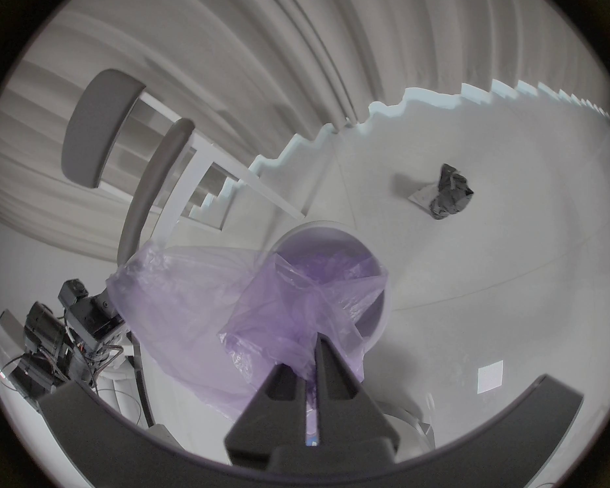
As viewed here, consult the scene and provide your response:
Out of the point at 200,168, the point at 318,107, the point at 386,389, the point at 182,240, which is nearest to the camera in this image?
the point at 200,168

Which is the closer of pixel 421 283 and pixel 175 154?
pixel 175 154

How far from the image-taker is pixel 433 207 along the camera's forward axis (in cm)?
34.9

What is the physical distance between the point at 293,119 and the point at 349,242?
58.6 cm

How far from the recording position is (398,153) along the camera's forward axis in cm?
47.7

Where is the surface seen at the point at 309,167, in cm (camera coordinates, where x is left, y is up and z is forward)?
(-1.9, 30.5, 64.3)

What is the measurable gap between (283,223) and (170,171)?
1.390 ft

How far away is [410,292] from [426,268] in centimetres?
7.2

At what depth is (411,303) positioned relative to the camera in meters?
0.365

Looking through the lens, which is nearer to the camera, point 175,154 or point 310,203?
point 175,154

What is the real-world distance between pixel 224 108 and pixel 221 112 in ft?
0.097

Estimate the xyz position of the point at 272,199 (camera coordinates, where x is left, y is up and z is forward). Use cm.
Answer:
(8.9, 12.4, 45.8)

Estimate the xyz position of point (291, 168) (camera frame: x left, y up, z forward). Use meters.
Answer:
(0.060, 0.325, 0.694)

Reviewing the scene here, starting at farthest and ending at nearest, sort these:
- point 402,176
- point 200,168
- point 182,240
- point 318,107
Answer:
1. point 182,240
2. point 318,107
3. point 402,176
4. point 200,168

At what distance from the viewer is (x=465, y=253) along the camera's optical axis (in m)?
0.324

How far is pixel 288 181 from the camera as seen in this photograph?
2.230 ft

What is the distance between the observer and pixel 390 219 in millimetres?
445

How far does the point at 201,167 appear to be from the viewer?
0.291 meters

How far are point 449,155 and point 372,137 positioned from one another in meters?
0.278

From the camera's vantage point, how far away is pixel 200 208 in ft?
3.396

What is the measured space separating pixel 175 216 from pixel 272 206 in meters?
0.414

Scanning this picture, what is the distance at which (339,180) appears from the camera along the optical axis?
56.1cm

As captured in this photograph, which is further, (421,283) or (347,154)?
(347,154)
